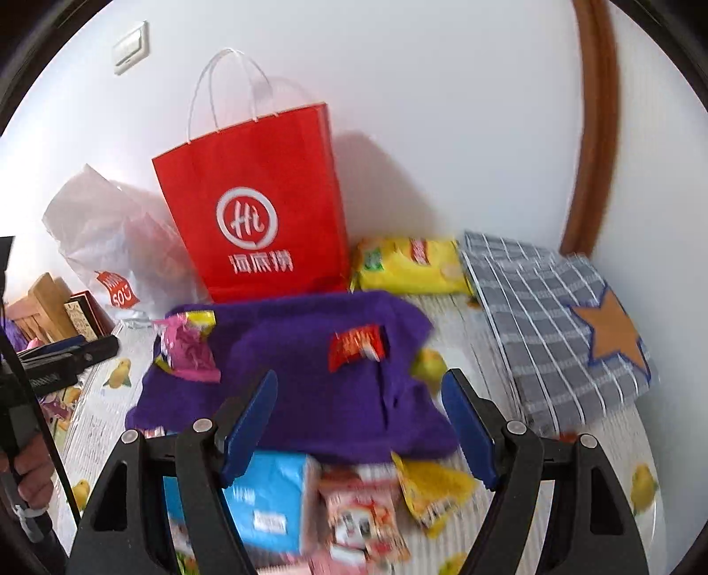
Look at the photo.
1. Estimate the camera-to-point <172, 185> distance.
264 mm.
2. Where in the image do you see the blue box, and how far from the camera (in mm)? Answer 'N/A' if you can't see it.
<270, 504>, 157 mm
